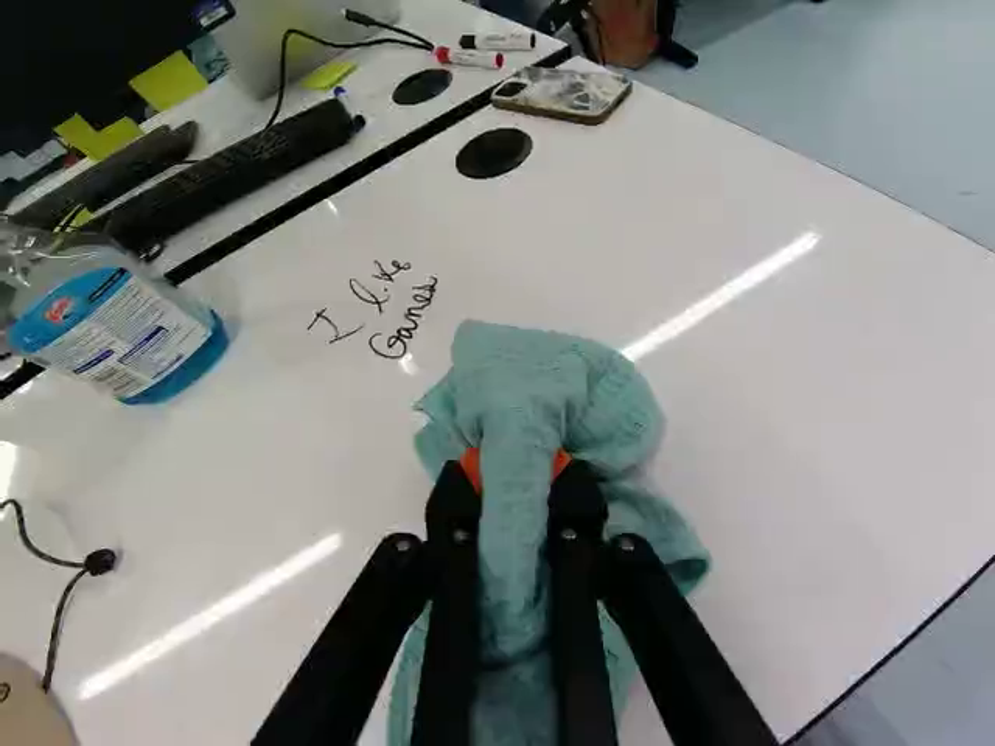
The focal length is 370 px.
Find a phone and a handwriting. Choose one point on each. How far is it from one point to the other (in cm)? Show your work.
Phone: pixel (562, 94), depth ≈ 42.8 cm
Handwriting: pixel (392, 348), depth ≈ 31.6 cm
Offset in the image plane ≈ 34.7 cm
Depth offset = 42.8 - 31.6 = 11.2 cm
Distance = √(offset in the image plane² + depth offset²) = √(34.7² + 11.2²) = 36.5 cm
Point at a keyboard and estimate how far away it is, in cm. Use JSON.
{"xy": [171, 205], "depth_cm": 45.4}
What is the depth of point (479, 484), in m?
0.139
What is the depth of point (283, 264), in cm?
40.5
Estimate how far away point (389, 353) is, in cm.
31.5
